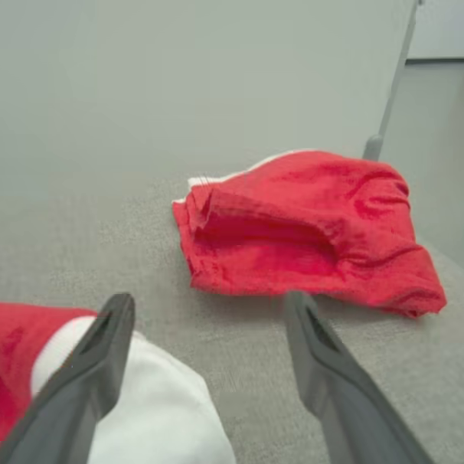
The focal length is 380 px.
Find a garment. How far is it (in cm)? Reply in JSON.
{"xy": [292, 224], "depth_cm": 21.4}
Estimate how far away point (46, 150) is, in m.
0.68
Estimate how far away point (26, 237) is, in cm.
29.0
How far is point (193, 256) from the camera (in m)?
0.21
